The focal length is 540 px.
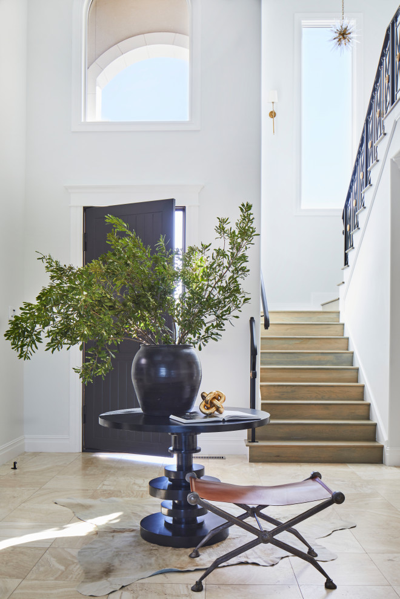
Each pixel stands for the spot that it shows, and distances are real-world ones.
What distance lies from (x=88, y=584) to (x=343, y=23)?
784 centimetres

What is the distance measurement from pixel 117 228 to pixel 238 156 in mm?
2701

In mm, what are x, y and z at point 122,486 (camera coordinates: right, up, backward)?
(-569, -1367, -3975)

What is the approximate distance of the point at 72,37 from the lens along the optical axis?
5.22 meters

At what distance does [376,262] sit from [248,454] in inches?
86.7

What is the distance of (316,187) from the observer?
26.4ft

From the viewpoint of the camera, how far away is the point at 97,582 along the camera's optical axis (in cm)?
237

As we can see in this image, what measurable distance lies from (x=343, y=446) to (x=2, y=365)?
120 inches

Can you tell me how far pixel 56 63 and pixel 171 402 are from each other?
394cm

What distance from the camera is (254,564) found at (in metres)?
2.60

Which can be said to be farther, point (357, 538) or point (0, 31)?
point (0, 31)

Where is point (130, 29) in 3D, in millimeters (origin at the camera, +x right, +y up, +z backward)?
(-701, 2703, -5441)

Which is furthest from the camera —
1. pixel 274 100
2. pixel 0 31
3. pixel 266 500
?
pixel 274 100

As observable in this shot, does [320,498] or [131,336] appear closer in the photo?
[320,498]

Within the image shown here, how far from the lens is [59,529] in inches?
121

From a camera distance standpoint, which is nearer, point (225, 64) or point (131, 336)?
point (131, 336)

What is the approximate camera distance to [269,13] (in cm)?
806

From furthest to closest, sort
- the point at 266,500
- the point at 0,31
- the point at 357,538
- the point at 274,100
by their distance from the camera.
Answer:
the point at 274,100
the point at 0,31
the point at 357,538
the point at 266,500

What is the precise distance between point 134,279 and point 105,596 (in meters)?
1.43

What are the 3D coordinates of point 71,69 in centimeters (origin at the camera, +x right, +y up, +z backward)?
(-123, 221, -521)

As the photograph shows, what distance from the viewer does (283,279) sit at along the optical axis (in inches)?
315

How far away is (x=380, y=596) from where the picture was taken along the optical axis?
7.50ft

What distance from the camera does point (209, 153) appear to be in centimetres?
514
